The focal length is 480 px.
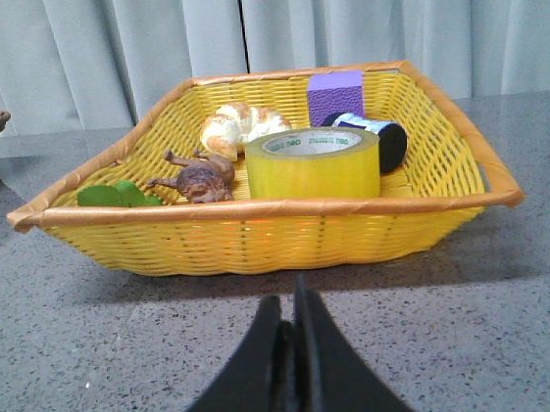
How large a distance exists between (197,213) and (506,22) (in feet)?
2.010

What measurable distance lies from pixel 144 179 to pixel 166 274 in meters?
0.134

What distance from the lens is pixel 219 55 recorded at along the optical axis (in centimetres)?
72.5

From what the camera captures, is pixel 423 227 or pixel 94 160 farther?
pixel 94 160

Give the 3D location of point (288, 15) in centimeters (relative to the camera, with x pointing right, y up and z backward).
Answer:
(2.0, 28.0, -70.5)

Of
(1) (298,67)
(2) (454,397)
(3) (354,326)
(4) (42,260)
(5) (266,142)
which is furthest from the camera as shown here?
(1) (298,67)

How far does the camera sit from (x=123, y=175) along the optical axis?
0.405 metres

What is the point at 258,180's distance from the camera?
0.377 metres

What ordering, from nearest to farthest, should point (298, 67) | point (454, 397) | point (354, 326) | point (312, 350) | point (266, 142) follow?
point (312, 350)
point (454, 397)
point (354, 326)
point (266, 142)
point (298, 67)

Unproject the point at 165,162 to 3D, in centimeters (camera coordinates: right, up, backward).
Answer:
(-10.7, 4.2, -47.4)

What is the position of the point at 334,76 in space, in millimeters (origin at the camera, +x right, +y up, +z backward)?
(69, 149, -553)

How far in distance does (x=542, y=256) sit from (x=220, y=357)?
20.9cm

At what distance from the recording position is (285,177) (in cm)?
35.8

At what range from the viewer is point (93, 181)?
367 millimetres

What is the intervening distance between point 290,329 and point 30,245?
1.222 feet

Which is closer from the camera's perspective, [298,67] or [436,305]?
[436,305]

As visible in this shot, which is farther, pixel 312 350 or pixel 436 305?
pixel 436 305

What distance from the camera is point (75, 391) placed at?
0.242m

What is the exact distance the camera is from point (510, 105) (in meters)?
0.653

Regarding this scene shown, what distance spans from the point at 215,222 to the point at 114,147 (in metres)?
0.202

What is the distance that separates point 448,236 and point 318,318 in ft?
0.883

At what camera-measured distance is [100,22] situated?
721 millimetres

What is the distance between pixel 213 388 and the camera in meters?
0.076
